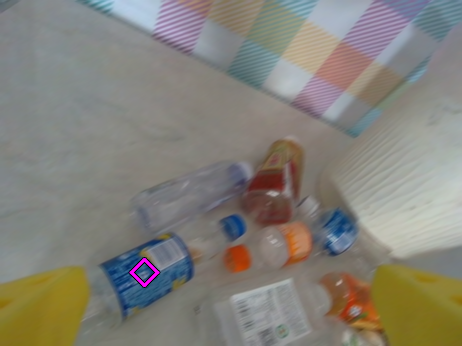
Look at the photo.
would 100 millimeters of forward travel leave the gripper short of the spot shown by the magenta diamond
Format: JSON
{"result": true}
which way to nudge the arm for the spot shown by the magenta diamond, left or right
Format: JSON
{"result": "left"}
